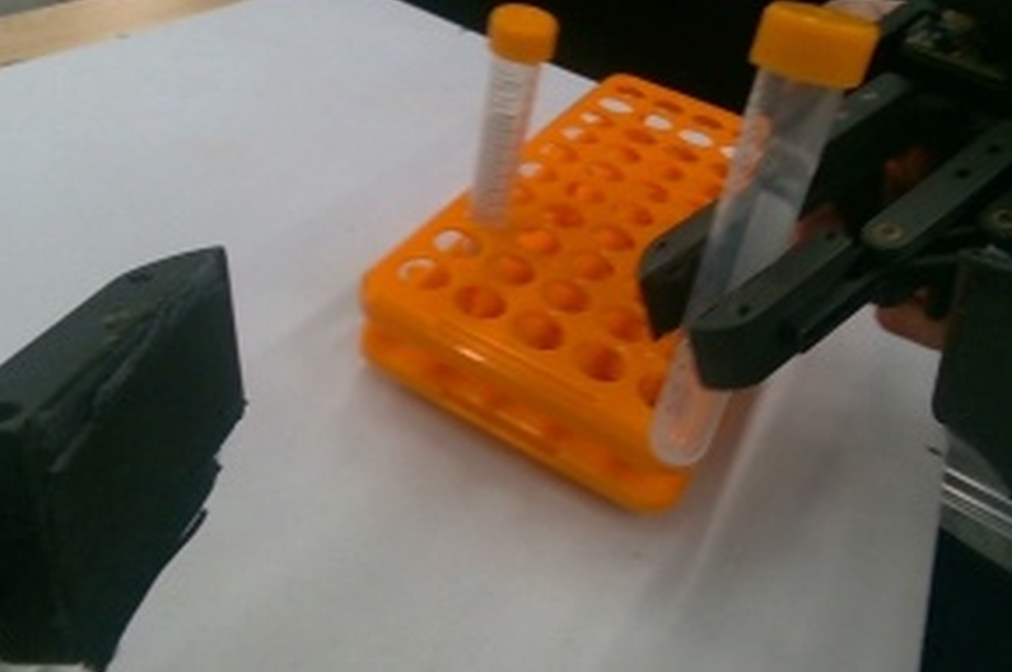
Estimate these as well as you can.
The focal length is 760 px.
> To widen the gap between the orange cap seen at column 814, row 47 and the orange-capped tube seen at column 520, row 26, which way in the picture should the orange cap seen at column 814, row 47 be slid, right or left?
Right
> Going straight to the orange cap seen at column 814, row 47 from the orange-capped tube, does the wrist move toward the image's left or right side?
Right
